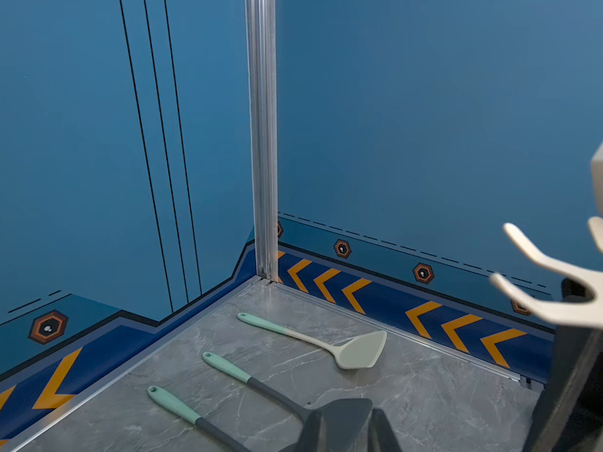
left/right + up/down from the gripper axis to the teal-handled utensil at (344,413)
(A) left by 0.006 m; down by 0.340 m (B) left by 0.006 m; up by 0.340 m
A
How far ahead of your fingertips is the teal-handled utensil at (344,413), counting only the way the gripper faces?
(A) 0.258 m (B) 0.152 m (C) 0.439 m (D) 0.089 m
A
